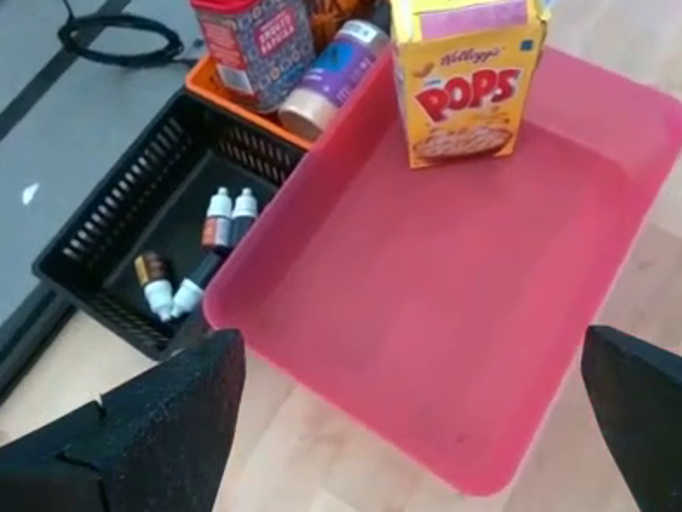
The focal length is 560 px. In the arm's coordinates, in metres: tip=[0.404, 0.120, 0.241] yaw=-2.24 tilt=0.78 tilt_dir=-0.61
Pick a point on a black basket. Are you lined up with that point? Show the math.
Black basket: at (170, 226)
Going straight down, the gripper lands at: (404, 454)
Error right in the picture ≈ -0.159 m
Error up in the picture ≈ 0.155 m
Picture right, in the arm's axes = (cos(yaw), sin(yaw)) = (cos(-2.24), sin(-2.24)) = (-0.620, -0.784)
Picture up, in the arm's axes = (-sin(yaw), cos(yaw)) = (0.784, -0.620)
Move = error right × picture right + error up × picture up = -0.159 × (-0.620, -0.784) + 0.155 × (0.784, -0.620) = (0.220, 0.029) m
New position = tip + move = (0.404, 0.120) + (0.220, 0.029) = (0.624, 0.149) m
Length of the move = √(0.220² + 0.029²) = 0.222 m
Lined up (within 0.02 m)? 0.222 ≥ 0.02, so no
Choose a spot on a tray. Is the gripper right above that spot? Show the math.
Tray: at (439, 278)
Going straight down, the gripper lands at: (404, 454)
Error right in the picture ≈ 0.028 m
Error up in the picture ≈ 0.109 m
Picture right, in the arm's axes = (cos(yaw), sin(yaw)) = (cos(-2.24), sin(-2.24)) = (-0.620, -0.784)
Picture up, in the arm's axes = (-sin(yaw), cos(yaw)) = (0.784, -0.620)
Move = error right × picture right + error up × picture up = 0.028 × (-0.620, -0.784) + 0.109 × (0.784, -0.620) = (0.068, -0.090) m
New position = tip + move = (0.404, 0.120) + (0.068, -0.090) = (0.472, 0.030) m
Length of the move = √(0.068² + (-0.090)²) = 0.113 m
Lined up (within 0.02 m)? 0.113 ≥ 0.02, so no
